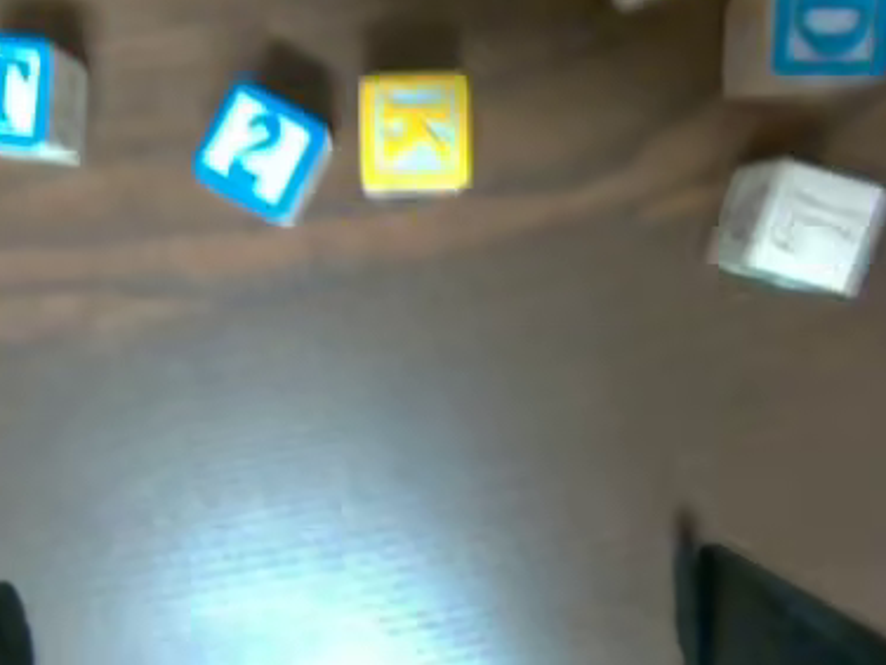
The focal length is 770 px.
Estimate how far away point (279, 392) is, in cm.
26.0
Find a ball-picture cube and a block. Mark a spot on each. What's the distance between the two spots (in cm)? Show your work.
Ball-picture cube: at (809, 31), depth: about 21.0 cm
Block: at (265, 149), depth: about 22.0 cm
Offset across the image: about 15.5 cm
Depth offset = 22.0 - 21.0 = 1.0 cm
Straight-line distance = sqrt(offset across the image^2 + depth offset^2) = sqrt(15.5^2 + 1.0^2) = 15.5 cm
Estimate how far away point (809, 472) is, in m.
0.26
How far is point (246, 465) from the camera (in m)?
0.26
